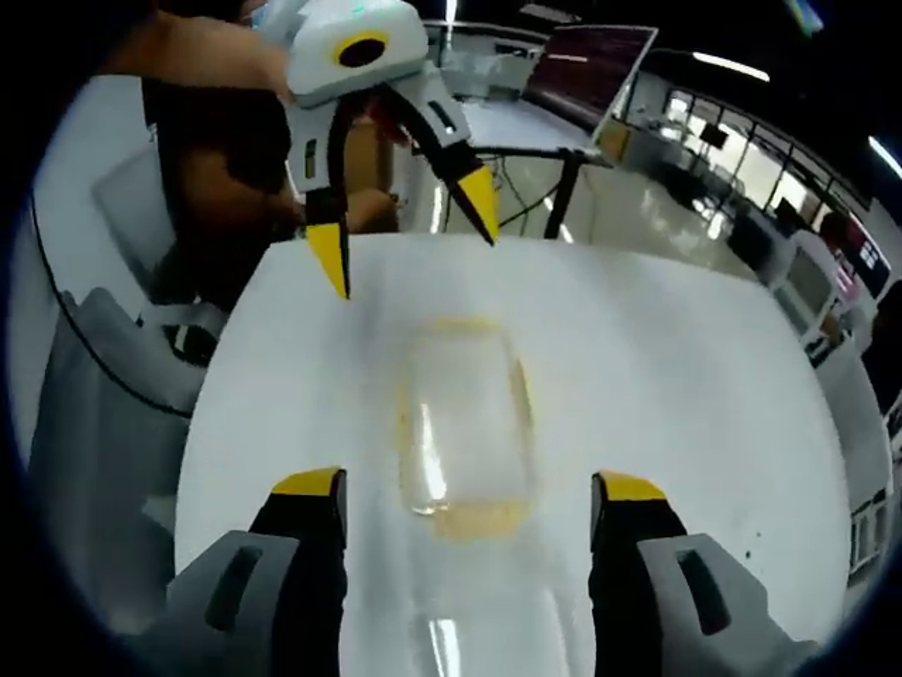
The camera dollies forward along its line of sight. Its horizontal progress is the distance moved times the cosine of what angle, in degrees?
52 deg
